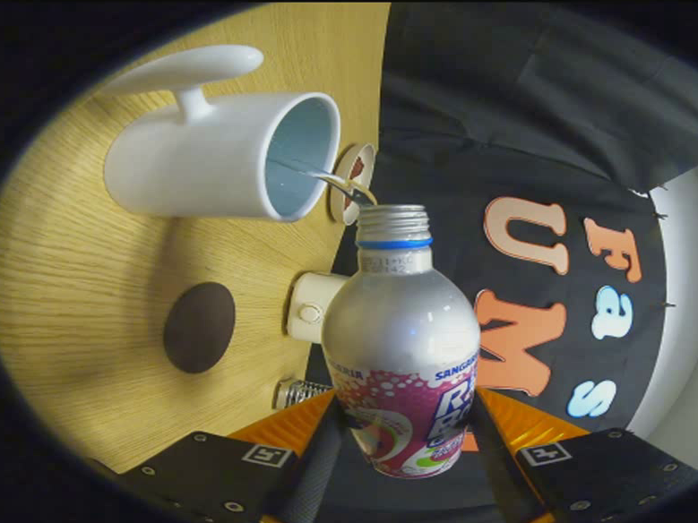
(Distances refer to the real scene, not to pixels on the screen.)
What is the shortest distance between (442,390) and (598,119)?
3.407 ft

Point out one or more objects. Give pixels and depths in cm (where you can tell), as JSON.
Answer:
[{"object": "dark brown round coaster", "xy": [199, 327], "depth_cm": 24.0}, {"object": "white cup", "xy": [202, 158]}, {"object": "silver bottle", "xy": [400, 331], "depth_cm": 9.2}, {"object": "small white block", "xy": [311, 309], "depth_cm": 42.1}, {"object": "black cloth wall", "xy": [536, 133], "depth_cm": 70.2}, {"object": "wooden table", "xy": [78, 259]}]

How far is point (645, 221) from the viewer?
673 mm

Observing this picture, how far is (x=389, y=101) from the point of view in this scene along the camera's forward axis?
747 mm

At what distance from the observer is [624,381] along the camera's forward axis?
0.559 meters

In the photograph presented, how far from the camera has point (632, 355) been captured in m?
0.577

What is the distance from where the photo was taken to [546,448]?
5.7 centimetres

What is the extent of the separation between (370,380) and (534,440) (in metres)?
0.065

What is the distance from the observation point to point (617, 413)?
53.0cm

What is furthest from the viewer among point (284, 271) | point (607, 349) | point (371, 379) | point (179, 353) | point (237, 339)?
point (607, 349)

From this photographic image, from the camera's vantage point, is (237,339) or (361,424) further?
(237,339)

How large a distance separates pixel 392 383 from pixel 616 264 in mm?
1028

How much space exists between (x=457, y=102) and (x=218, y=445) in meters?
0.941

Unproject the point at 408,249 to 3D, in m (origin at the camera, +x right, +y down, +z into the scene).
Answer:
(0.021, -0.005, 0.103)

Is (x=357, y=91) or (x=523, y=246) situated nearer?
(x=357, y=91)

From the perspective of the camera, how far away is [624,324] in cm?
61.2

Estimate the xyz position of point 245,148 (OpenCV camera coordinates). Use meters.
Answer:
(-0.045, -0.054, 0.108)

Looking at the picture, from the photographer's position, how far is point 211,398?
0.853 feet
